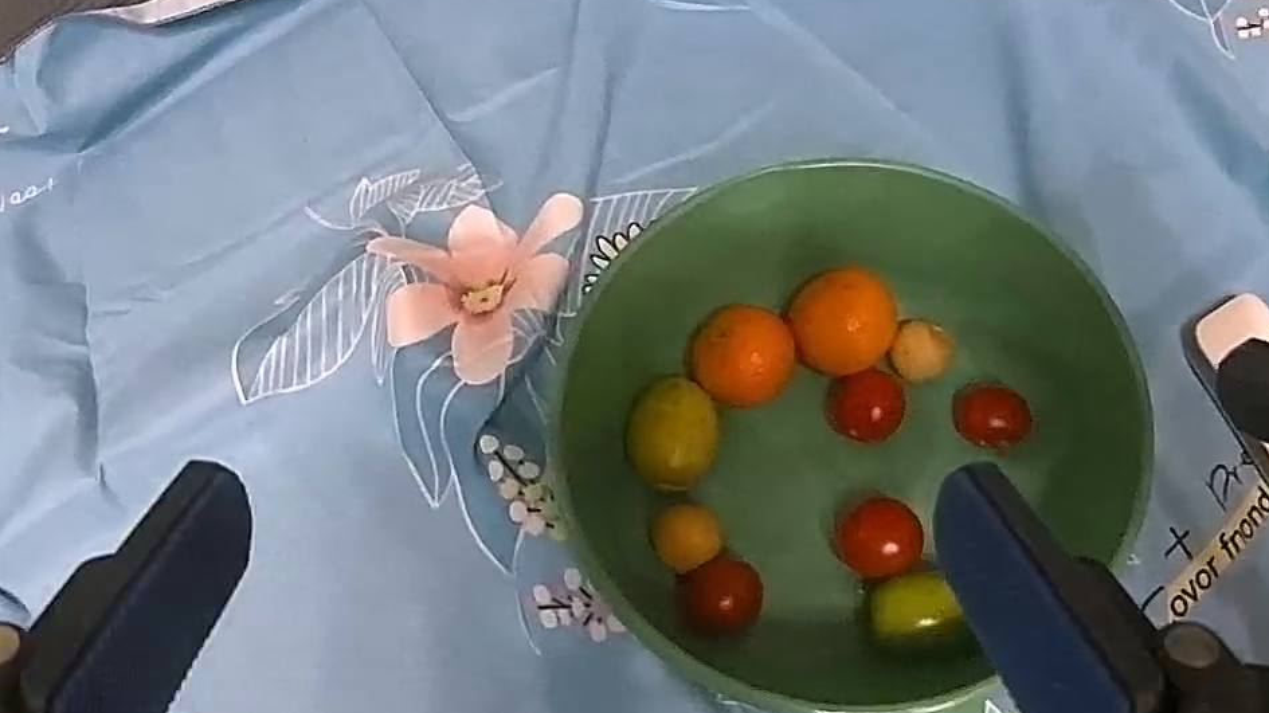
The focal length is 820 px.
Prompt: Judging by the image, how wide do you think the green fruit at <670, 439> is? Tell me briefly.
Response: I'd estimate 1.4 in.

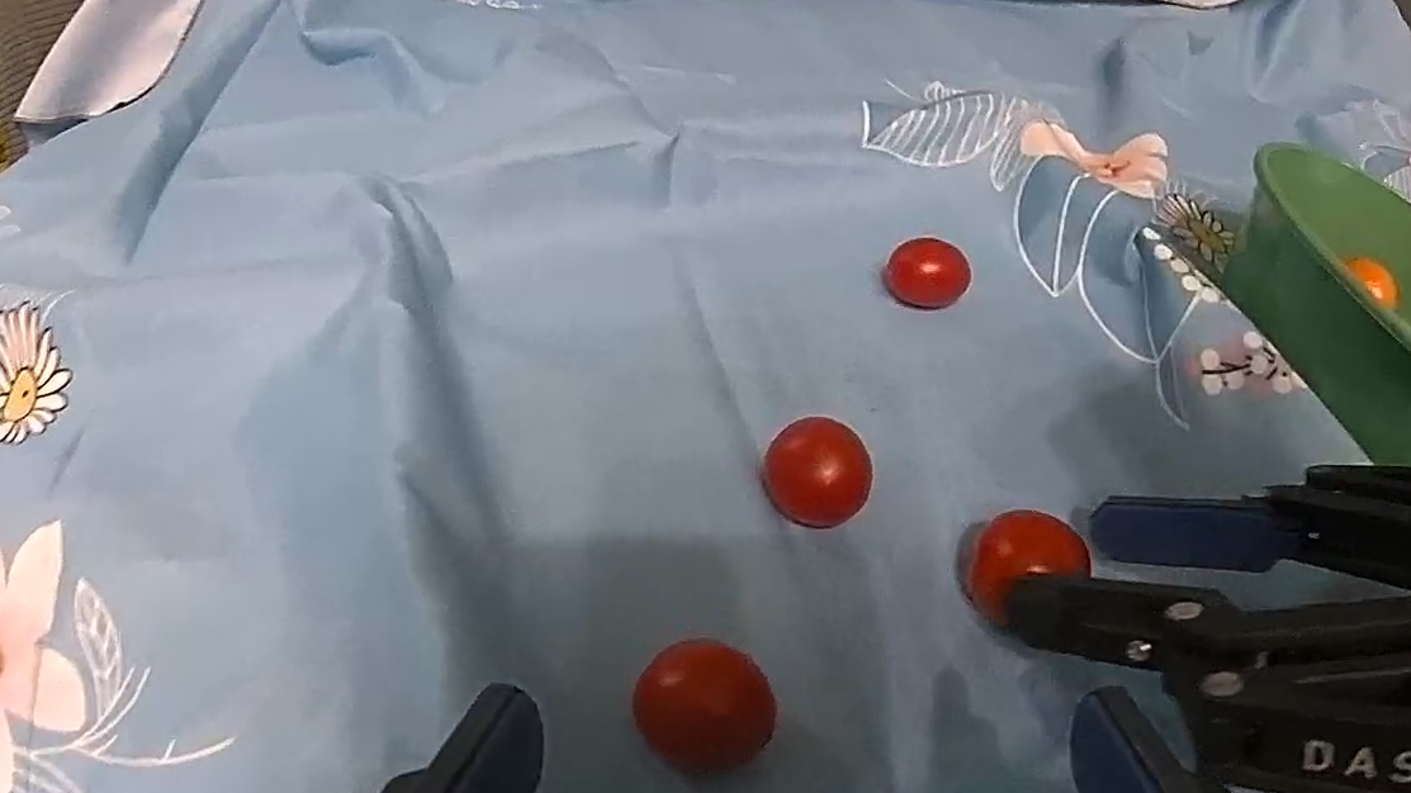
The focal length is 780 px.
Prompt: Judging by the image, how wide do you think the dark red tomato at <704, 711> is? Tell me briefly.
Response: I'd estimate 1.1 in.

